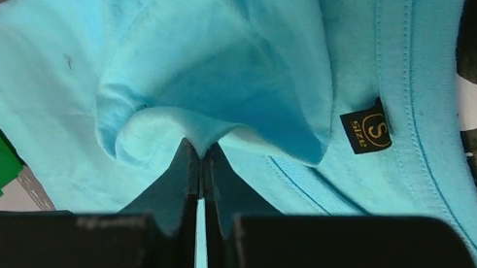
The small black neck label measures 1.4 centimetres across.
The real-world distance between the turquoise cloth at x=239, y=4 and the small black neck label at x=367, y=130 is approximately 6.5 centimetres.
